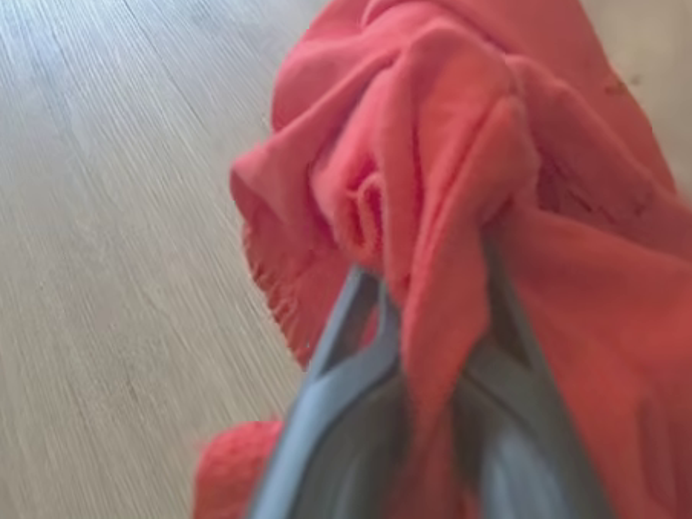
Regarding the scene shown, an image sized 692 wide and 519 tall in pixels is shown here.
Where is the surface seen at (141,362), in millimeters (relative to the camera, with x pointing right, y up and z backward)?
(-153, -76, -605)

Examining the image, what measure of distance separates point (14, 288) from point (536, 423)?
682 mm

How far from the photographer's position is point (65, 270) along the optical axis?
0.68 meters

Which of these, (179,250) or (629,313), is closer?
(629,313)

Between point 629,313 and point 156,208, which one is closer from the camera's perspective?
point 629,313

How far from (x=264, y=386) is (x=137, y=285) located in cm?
15.6

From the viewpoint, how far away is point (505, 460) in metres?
0.07

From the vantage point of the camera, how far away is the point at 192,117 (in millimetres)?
719

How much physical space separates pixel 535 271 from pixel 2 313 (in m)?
0.66

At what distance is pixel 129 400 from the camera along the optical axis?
593 millimetres

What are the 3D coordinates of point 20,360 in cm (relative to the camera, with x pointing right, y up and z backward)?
(-25.6, -7.8, -64.5)

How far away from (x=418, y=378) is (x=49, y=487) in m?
0.57

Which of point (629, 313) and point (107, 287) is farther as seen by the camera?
point (107, 287)

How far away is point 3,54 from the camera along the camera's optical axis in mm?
858

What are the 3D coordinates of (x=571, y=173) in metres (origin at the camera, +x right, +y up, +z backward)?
(0.031, 0.012, -0.101)

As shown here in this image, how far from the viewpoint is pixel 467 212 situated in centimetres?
8.3

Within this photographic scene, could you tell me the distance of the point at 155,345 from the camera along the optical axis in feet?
2.00

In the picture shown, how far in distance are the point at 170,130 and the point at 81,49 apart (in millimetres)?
188

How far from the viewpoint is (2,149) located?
78.0cm

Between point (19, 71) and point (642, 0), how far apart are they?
840mm

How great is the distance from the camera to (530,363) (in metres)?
0.08
